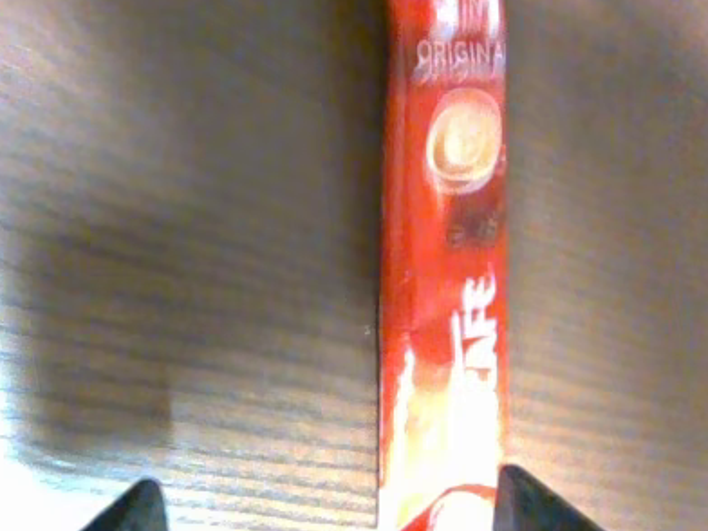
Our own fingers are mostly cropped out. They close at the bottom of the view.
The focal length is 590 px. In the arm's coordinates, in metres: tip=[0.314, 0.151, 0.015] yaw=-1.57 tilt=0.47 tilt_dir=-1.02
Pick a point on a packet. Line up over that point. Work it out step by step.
Packet: pixel (443, 201)
Going straight down, the gripper lands at: (262, 457)
Offset right in the image ≈ 0.029 m
Offset up in the image ≈ 0.051 m
Image right, in the arm's axes = (cos(yaw), sin(yaw)) = (cos(-1.57), sin(-1.57)) = (0.001, -1.000)
Image up, in the arm's axes = (-sin(yaw), cos(yaw)) = (1.000, 0.001)
Move = offset right × image right + offset up × image up = 0.029 × (0.001, -1.000) + 0.051 × (1.000, 0.001) = (0.051, -0.029) m
New position = tip + move = (0.314, 0.151) + (0.051, -0.029) = (0.365, 0.122) m
Distance to move = √(0.051² + (-0.029)²) = 0.059 m
Lined up already (within 0.02 m)? 0.059 ≥ 0.02, so no
